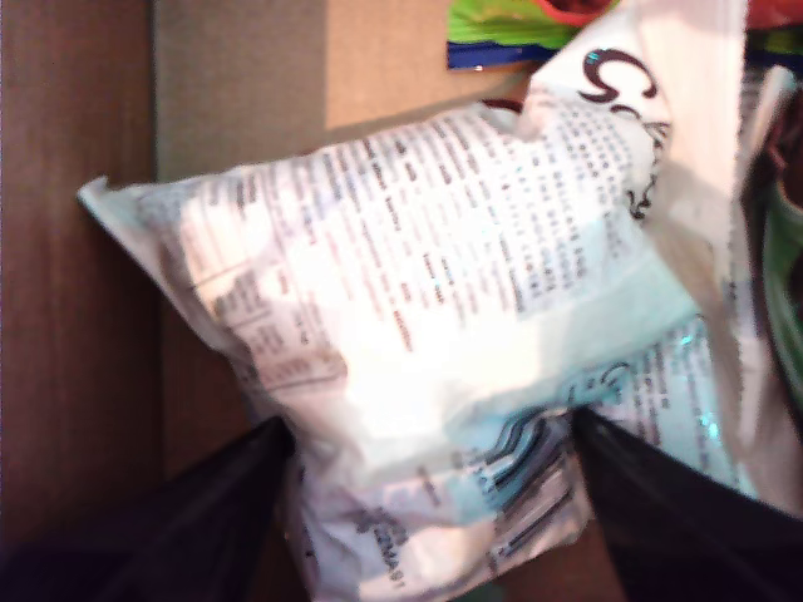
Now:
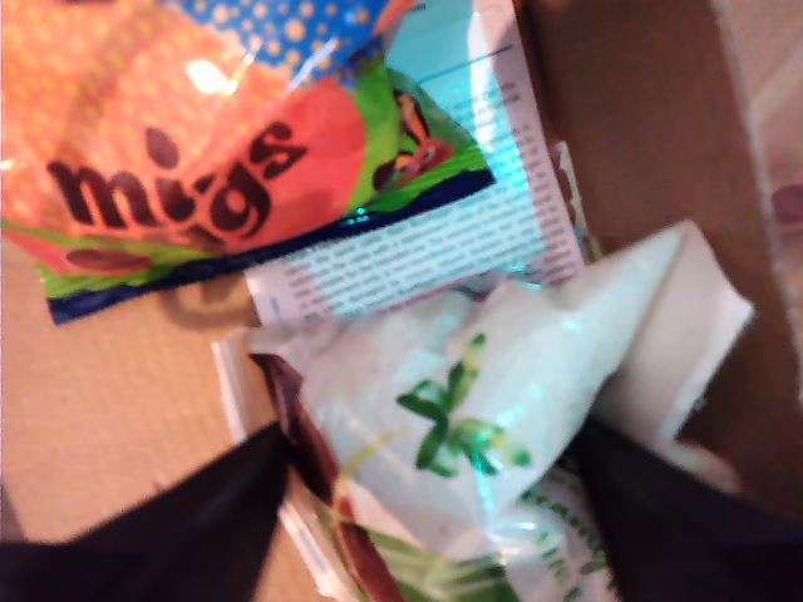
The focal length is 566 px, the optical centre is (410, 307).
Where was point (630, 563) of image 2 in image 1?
on the gripper
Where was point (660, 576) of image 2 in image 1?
on the gripper
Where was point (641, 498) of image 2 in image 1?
on the gripper
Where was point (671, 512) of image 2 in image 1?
on the gripper
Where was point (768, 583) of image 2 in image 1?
on the gripper
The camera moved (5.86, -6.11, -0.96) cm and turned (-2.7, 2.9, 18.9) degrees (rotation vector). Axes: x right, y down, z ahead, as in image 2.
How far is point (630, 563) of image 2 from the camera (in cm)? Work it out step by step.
In image 1: it moves with the camera, so can't triangulate
Depth ≈ 9.9 cm
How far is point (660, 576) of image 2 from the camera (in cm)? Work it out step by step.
In image 1: it moves with the camera, so can't triangulate
Depth ≈ 9.0 cm
